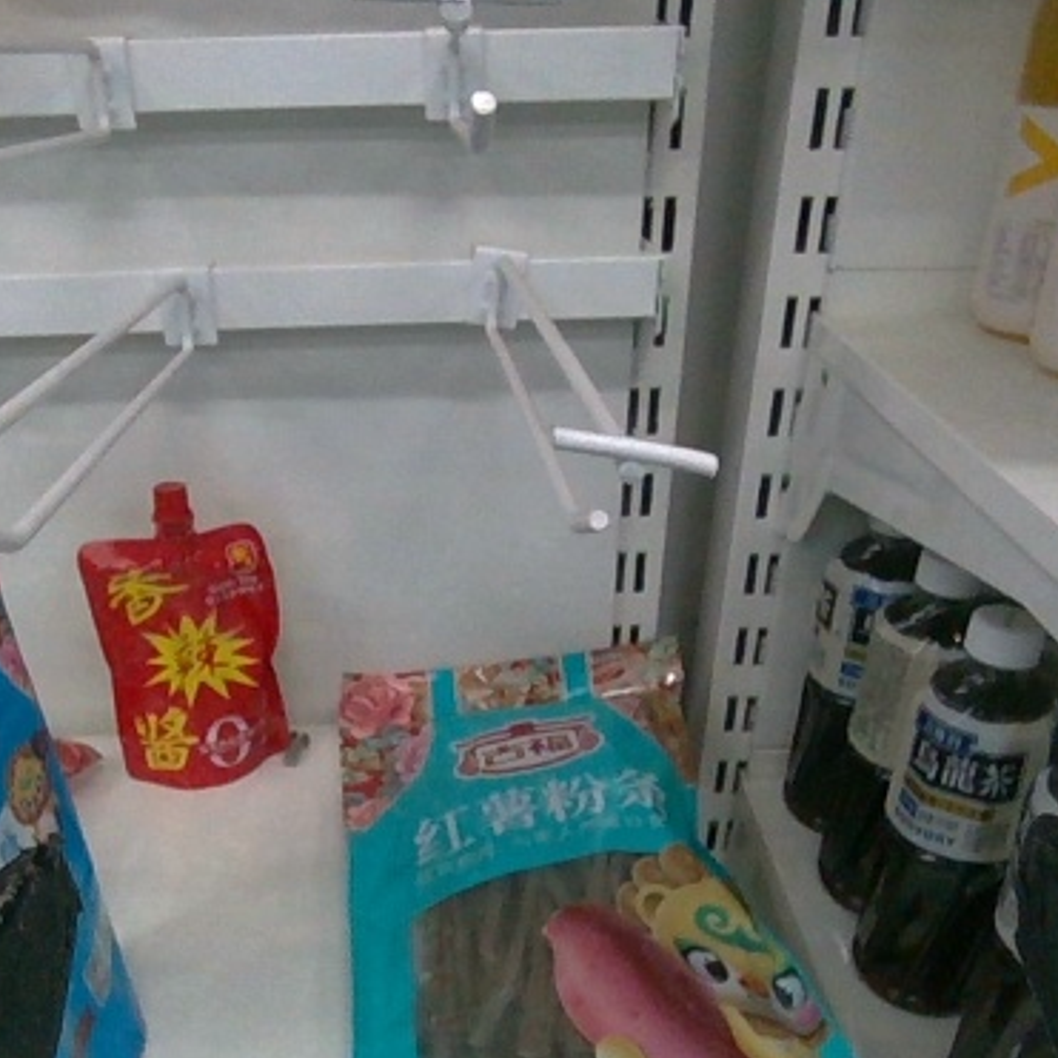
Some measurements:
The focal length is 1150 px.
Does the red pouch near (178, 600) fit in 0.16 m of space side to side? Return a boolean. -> True
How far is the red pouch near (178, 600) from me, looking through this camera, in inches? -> It's roughly 23.7 in from the lens.
